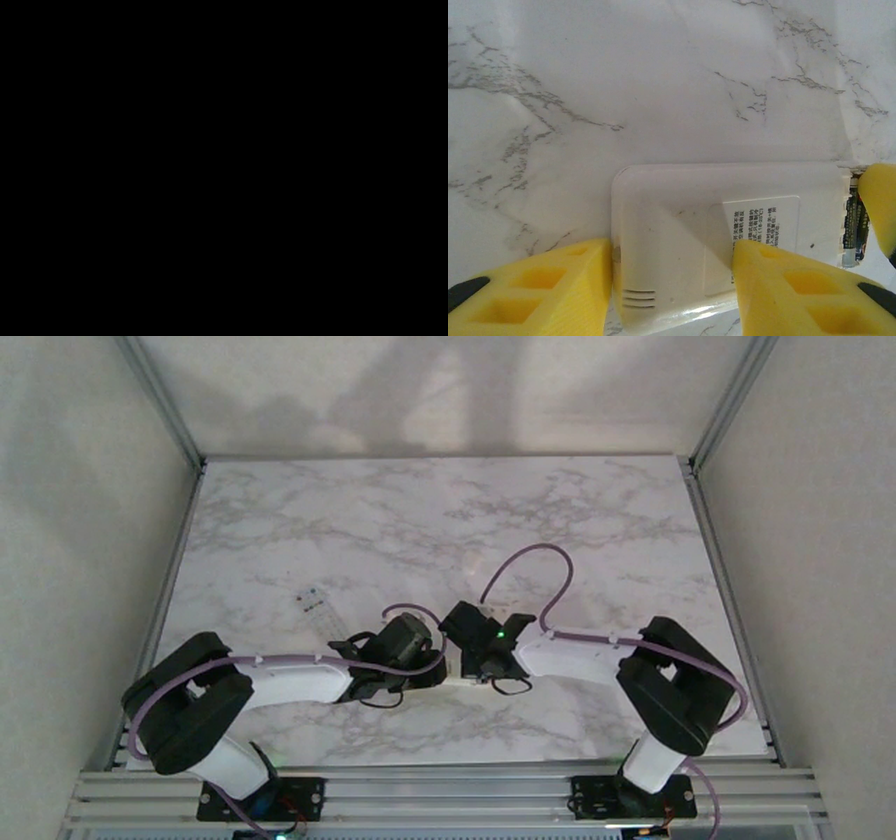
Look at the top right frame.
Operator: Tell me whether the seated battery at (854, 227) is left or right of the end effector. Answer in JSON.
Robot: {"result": "right"}
